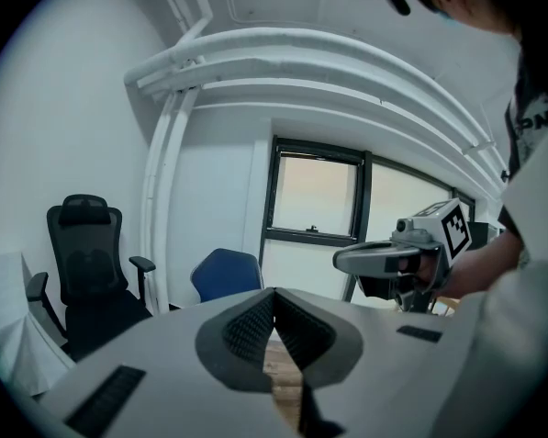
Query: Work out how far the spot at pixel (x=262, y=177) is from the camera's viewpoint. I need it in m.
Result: roughly 0.826 m
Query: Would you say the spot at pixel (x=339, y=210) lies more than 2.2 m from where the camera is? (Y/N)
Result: N
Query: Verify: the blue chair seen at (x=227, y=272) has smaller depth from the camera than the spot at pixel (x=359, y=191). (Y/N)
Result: Y
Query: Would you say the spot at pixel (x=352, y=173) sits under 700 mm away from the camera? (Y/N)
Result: N
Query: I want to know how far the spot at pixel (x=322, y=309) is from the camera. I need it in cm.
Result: roughly 6.7 cm
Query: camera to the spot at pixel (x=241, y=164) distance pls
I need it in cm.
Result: roughly 83.2 cm
